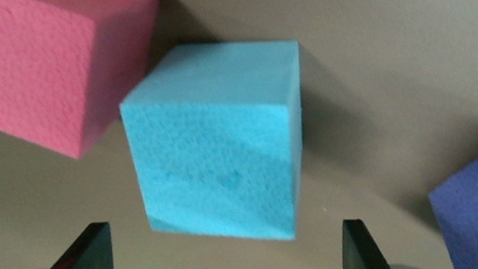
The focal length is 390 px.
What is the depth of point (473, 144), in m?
0.180
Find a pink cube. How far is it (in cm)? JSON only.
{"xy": [43, 29], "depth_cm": 12.7}
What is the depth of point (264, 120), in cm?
12.3
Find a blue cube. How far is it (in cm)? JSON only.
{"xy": [212, 121], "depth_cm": 12.7}
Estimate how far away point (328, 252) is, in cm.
22.2
